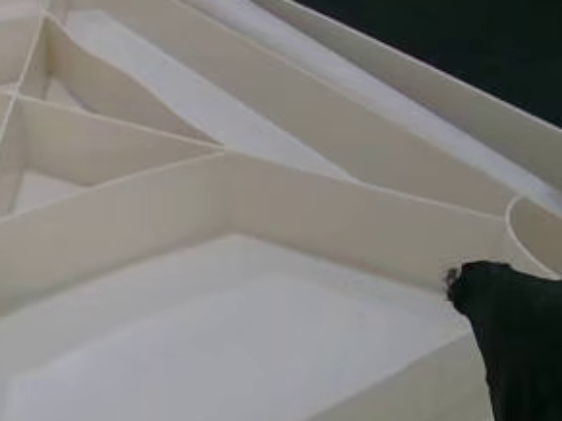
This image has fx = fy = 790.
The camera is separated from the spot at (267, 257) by 29.7 cm.
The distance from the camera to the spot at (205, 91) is 39.8 cm.
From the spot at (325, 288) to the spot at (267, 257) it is 2.6 cm.
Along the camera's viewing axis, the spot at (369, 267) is 29.2 cm out.
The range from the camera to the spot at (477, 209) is 30.4 cm.
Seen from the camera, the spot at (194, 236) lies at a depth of 29.7 cm.
